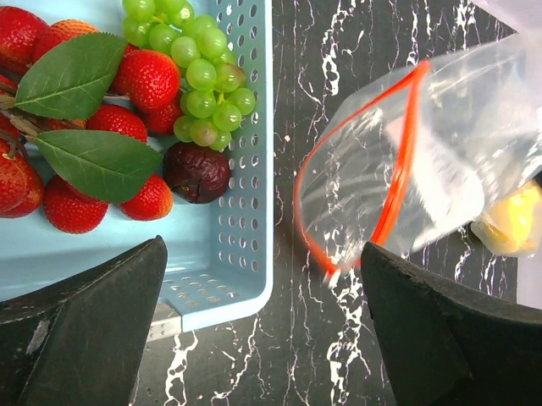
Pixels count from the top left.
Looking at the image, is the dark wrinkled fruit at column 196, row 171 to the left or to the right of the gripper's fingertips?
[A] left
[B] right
[A]

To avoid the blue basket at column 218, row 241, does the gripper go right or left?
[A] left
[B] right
[B]

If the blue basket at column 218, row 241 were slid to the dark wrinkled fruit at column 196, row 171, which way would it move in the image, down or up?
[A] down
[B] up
[B]

